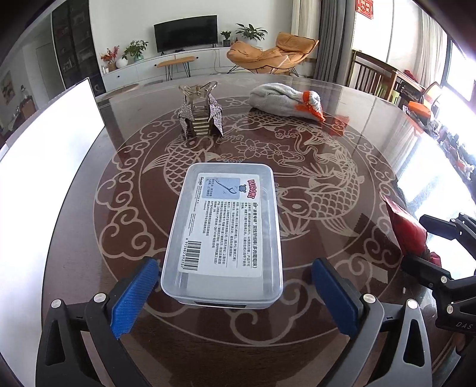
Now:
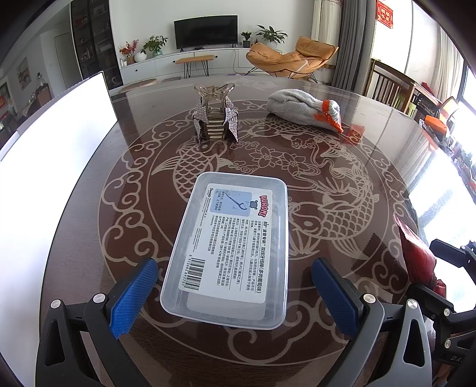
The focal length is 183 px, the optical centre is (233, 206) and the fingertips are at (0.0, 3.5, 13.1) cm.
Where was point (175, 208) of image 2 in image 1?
[167, 202]
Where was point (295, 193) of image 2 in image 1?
[282, 179]
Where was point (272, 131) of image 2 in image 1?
[256, 124]
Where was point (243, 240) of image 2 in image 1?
[236, 220]
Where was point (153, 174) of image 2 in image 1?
[144, 172]
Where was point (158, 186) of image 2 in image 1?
[150, 183]
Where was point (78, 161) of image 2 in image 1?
[69, 166]
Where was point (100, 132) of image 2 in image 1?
[88, 139]
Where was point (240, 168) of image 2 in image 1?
[227, 160]
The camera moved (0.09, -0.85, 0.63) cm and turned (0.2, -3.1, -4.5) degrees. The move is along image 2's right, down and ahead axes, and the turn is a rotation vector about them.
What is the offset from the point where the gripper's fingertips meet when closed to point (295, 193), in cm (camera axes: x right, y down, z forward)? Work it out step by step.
In image 1: (282, 179)
Lens distortion: small
Without the rotation = (282, 179) rotated by (-0.2, 3.1, 4.5) degrees = (295, 184)
Disparity in y = 184 − 193 = -9 px, too small to triangulate
Depth by eye ≈ 14.8 cm
Right of the camera ≈ 5.3 cm
Down from the camera ≈ -1.1 cm
From the fingertips = (right, down, depth) − fingertips = (5.3, -1.1, 14.8) − (0.0, 3.5, 13.1) = (5.3, -4.6, 1.7) cm
Would the fingertips close on that exact spot? no
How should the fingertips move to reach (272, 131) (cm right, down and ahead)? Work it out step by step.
In image 1: (256, 124)
Lens distortion: small
Without the rotation = (256, 124) rotated by (-0.2, 3.1, 4.5) degrees = (272, 126)
Disparity in y = 126 − 131 = -5 px, too small to triangulate
Depth by eye ≈ 20.5 cm
Right of the camera ≈ 4.8 cm
Down from the camera ≈ -9.0 cm
From the fingertips = (right, down, depth) − fingertips = (4.8, -9.0, 20.5) − (0.0, 3.5, 13.1) = (4.8, -12.5, 7.4) cm
Would the fingertips close on that exact spot? no
